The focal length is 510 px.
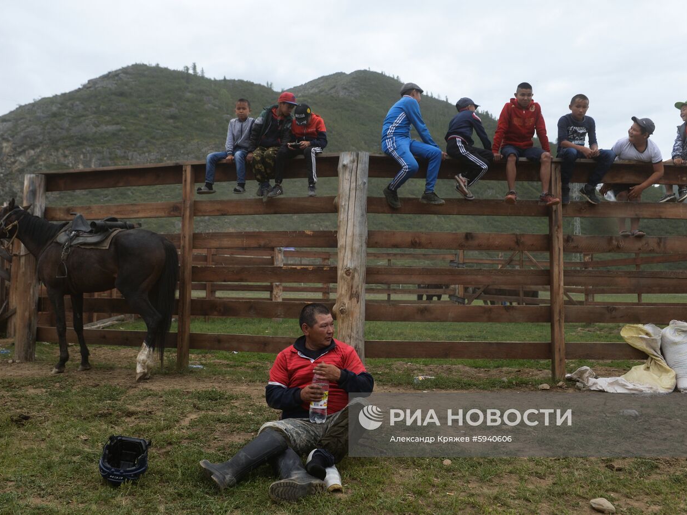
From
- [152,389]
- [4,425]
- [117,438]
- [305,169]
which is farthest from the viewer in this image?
[305,169]

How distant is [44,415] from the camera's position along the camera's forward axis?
4535 millimetres

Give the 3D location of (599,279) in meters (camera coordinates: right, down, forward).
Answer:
(3.09, 0.27, 6.08)

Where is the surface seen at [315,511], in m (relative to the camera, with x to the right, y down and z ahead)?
(-0.15, 1.37, 2.73)

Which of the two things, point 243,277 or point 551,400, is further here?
point 243,277

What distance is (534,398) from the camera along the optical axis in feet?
16.0

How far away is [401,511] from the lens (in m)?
2.77

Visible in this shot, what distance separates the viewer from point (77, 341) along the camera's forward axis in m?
6.96

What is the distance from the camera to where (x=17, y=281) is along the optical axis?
737 cm

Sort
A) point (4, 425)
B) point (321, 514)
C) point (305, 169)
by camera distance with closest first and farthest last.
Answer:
point (321, 514) → point (4, 425) → point (305, 169)

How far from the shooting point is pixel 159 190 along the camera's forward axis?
4579cm

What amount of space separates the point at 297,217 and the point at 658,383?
44.8m

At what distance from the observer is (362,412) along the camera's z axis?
3538 millimetres

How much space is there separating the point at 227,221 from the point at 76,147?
66.2 ft

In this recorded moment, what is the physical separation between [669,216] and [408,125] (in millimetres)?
3390

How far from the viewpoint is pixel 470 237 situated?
599 cm

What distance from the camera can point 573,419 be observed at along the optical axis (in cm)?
431

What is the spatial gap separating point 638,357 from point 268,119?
5.31m

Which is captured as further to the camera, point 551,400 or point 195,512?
point 551,400

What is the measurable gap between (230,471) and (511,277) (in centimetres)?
410

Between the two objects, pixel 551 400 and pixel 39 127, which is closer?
pixel 551 400

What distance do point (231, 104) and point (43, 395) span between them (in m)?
68.8

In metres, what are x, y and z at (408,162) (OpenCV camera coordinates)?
(0.74, -1.08, 5.72)
